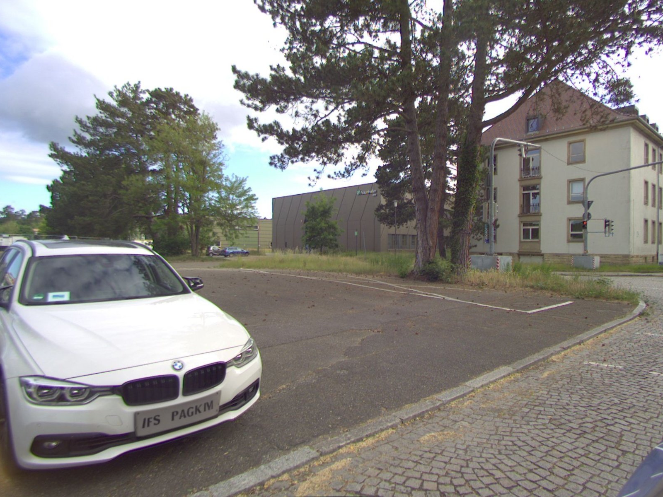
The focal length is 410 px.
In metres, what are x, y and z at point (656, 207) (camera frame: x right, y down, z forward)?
(31.57, -3.79, 39.35)

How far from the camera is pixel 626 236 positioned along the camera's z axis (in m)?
34.3

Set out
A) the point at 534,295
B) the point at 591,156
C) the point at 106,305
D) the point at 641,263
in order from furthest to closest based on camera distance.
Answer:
the point at 591,156
the point at 641,263
the point at 534,295
the point at 106,305

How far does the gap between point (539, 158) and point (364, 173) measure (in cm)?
3121

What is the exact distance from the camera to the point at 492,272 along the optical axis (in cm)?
1651

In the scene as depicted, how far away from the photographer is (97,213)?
39349 mm

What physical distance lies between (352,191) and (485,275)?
45.5 m

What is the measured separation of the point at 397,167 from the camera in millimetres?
42743

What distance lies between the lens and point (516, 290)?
1268 centimetres

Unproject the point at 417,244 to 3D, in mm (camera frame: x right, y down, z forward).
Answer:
(3499, -167, 16617)

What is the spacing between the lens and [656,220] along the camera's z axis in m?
39.8

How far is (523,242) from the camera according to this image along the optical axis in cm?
4094

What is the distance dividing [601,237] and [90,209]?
46198 mm

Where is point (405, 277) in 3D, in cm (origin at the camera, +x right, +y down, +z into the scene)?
(295, 110, 1642)

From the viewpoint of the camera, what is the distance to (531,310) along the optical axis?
9394 millimetres

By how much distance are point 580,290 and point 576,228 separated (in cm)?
3245

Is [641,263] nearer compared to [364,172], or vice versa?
[364,172]

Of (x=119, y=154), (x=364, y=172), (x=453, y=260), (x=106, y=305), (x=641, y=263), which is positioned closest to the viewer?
(x=106, y=305)

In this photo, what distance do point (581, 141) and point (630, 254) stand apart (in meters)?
12.0

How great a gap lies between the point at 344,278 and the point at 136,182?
101ft

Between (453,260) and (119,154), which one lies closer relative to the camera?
(453,260)

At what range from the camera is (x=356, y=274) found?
18167mm

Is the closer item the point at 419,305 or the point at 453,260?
the point at 419,305
